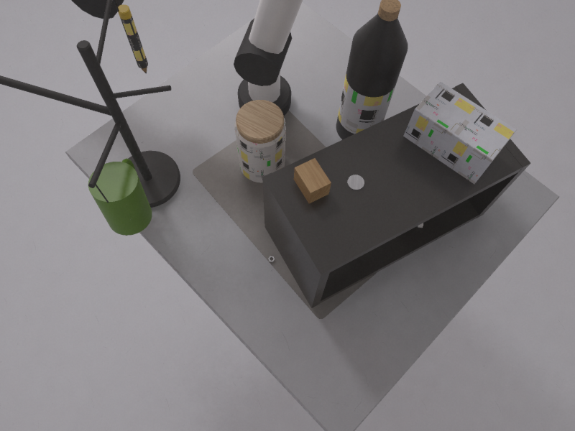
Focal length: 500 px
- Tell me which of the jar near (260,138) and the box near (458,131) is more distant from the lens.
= jar
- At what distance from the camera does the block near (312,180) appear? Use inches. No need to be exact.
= 27
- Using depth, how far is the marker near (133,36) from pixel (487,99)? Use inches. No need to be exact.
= 72
